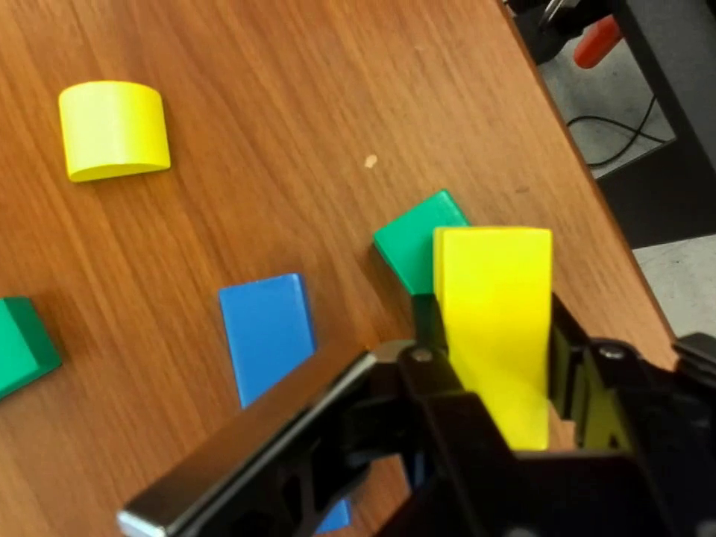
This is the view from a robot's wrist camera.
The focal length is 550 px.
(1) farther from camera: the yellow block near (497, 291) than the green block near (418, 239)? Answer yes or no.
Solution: No.
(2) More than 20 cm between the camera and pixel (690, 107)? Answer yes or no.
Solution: Yes.
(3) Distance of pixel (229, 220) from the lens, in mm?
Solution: 215 mm.
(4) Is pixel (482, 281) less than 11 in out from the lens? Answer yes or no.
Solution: Yes.
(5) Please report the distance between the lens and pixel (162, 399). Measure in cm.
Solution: 21.2 cm.
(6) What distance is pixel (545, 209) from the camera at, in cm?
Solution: 21.0 cm.
